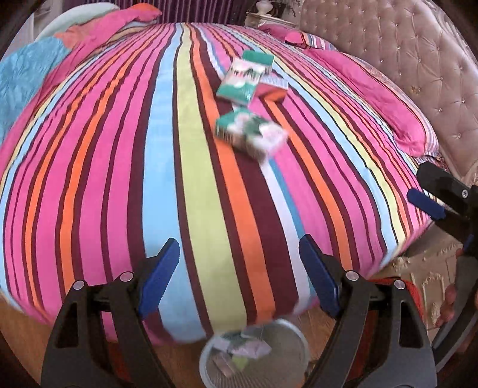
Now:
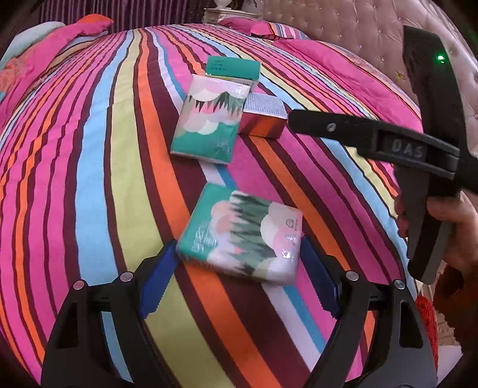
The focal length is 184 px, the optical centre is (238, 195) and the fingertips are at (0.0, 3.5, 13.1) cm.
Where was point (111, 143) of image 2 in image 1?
[178, 88]
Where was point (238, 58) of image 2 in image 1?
[263, 53]
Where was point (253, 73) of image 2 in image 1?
[269, 61]
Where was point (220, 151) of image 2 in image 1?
[244, 96]
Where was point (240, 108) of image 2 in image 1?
[258, 77]
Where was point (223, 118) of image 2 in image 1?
[248, 80]
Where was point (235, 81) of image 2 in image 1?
[258, 64]
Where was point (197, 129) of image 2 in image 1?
[233, 84]
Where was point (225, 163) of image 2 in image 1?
[246, 104]
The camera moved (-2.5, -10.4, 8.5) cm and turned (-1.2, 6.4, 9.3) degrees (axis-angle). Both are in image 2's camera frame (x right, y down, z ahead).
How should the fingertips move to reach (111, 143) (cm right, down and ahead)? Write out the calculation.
Match in image 1: (178, 88)
Lens distortion: too large to triangulate
Depth by eye ~ 14.3 cm
Right of the camera ~ -12.3 cm
Down from the camera ~ -5.0 cm
From the fingertips = (right, down, depth) - fingertips = (-12.3, -5.0, 14.3) - (0.0, 3.5, 13.1) = (-12.3, -8.5, 1.2) cm
Between the fingers? no
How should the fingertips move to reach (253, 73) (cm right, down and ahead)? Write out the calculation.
Match in image 1: (269, 61)
Lens distortion: large, but it mostly cancels out here
Without the rotation = (269, 61) rotated by (1.2, -6.4, -9.3) degrees = (226, 54)
Shift in x = 226 - 253 = -27 px
Pixels from centre = 226 - 238 = -12 px
Depth = (focal length * move right - pixels from centre * move ahead) / shift = (184 * (-2.5) - (-12) * 8.5) / (-27) = (-460 - (-102)) / (-27) = -358 / (-27) = 13.3 cm
Right of the camera ~ 1.3 cm
Down from the camera ~ -10.5 cm
From the fingertips = (right, down, depth) - fingertips = (1.3, -10.5, 13.3) - (0.0, 3.5, 13.1) = (1.3, -14.0, 0.2) cm
Between the fingers? no
